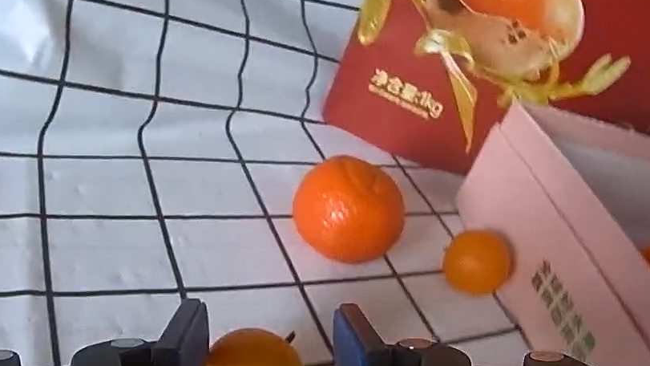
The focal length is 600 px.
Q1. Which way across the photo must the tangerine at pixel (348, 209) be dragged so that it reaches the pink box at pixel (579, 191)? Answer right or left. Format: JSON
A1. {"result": "right"}

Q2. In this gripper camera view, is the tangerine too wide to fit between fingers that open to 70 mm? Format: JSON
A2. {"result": false}

